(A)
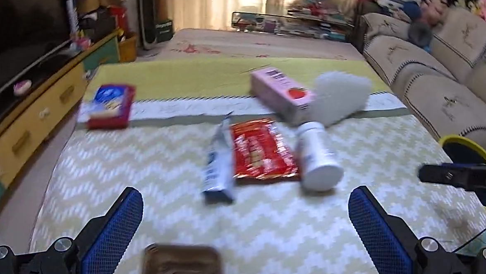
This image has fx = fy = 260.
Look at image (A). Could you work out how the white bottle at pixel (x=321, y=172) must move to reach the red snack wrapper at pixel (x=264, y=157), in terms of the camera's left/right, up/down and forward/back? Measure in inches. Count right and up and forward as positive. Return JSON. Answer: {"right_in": -2.3, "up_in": 0.4, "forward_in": 1.9}
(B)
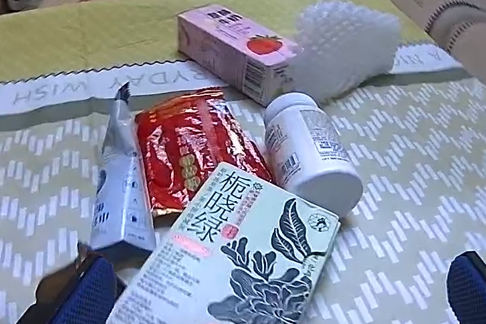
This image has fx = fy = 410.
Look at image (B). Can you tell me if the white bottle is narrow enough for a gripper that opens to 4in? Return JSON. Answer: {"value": true}
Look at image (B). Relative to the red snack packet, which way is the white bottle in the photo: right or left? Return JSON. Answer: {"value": "right"}
